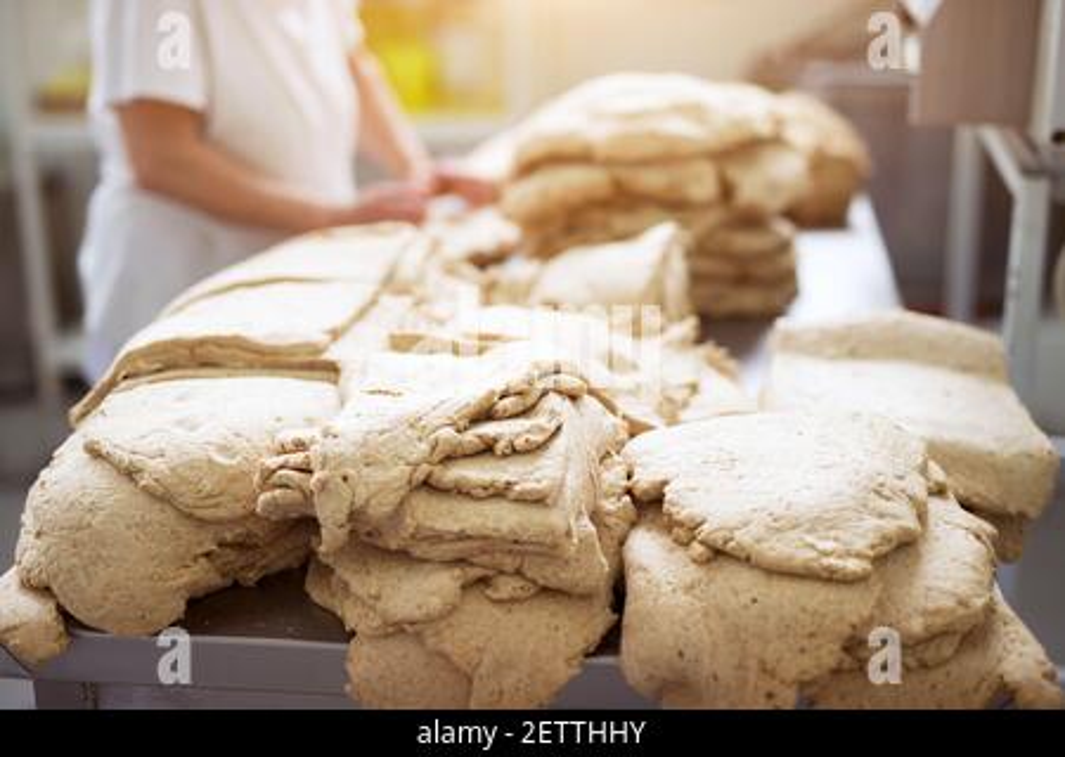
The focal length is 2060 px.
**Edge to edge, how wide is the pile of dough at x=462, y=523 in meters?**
Approximately 0.33 m.

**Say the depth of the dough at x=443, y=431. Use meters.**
Approximately 1.87 m.

